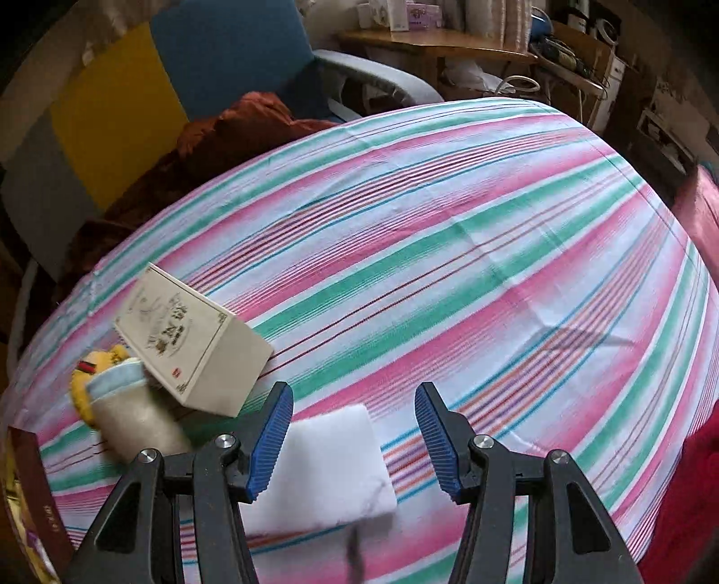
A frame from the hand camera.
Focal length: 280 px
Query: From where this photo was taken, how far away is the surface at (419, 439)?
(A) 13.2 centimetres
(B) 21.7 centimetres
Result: A
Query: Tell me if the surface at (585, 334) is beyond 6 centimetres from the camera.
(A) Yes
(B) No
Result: A
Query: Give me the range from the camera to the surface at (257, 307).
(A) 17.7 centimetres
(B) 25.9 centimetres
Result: A
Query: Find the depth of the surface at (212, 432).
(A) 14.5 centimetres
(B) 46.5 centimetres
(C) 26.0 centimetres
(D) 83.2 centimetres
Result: A
